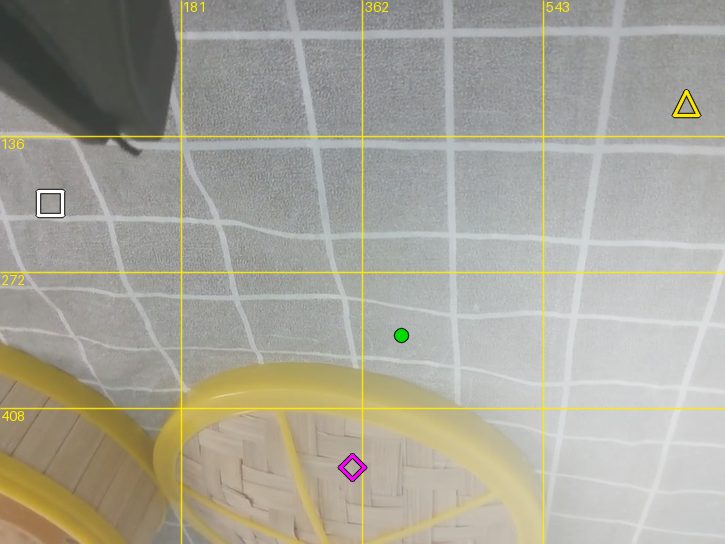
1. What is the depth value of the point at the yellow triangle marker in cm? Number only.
20.5
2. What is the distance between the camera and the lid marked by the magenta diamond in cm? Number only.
34.4
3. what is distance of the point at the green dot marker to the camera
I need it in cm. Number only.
30.5
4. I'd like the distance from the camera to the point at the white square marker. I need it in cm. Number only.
29.5
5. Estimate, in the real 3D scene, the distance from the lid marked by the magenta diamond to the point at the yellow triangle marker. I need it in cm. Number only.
22.9
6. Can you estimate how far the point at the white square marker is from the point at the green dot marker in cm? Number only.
16.0
